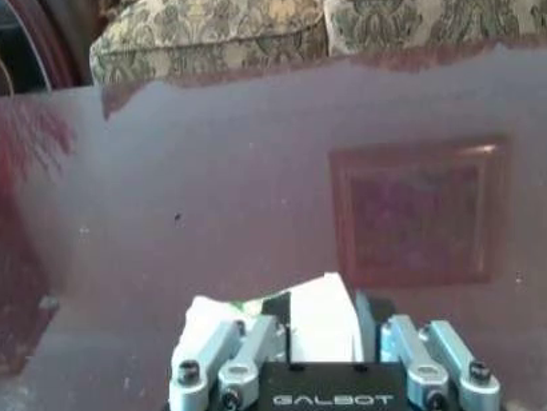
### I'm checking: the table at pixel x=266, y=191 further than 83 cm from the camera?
no

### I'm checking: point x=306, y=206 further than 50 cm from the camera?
no

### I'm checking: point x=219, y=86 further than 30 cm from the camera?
yes

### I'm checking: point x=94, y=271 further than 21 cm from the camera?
yes

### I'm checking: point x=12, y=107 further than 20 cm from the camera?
yes

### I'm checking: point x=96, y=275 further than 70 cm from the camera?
no

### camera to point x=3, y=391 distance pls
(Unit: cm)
27

